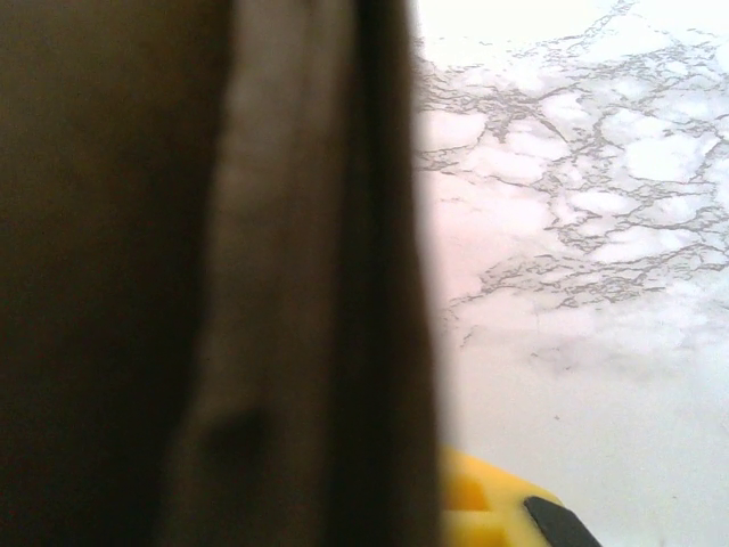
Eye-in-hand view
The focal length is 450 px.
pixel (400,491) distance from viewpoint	6.8cm
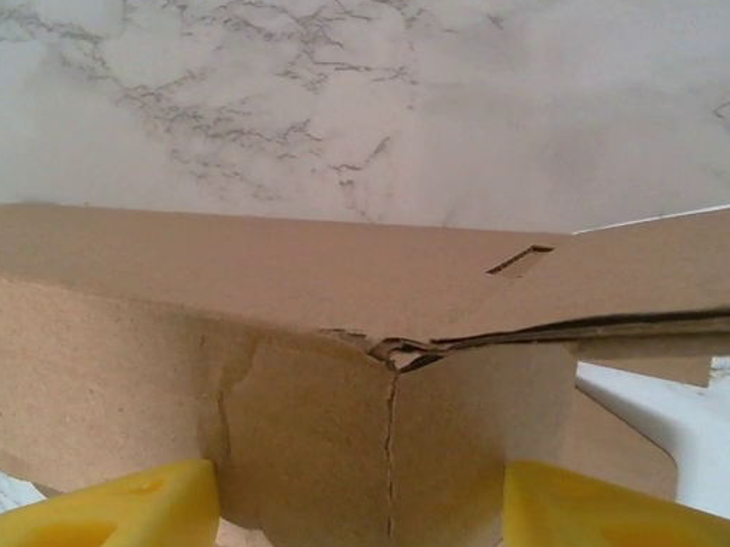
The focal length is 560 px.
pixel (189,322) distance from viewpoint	8.6cm
